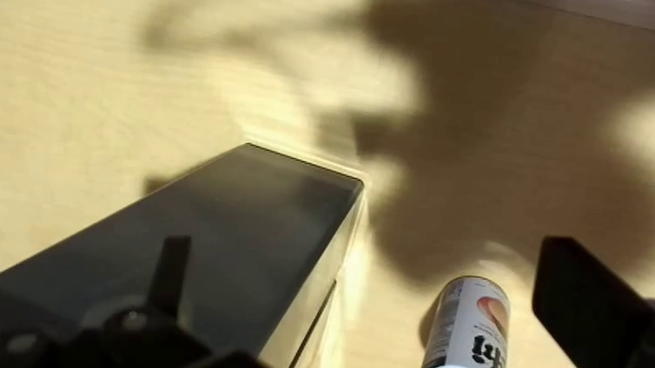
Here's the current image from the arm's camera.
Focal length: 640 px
Determine whether the bin located at (238, 222) is positioned farther from the camera than the point at (9, 75). (yes/no)
Answer:
no
How far is the can located at (468, 335) from me, looking through this camera (millimeters)? Answer in a sentence.
Answer:
The camera is 467 mm from the can located at (468, 335).
Does the point at (80, 90) or the point at (340, 25) sit farther from the camera? Tell me briefly.
Answer:
The point at (80, 90).
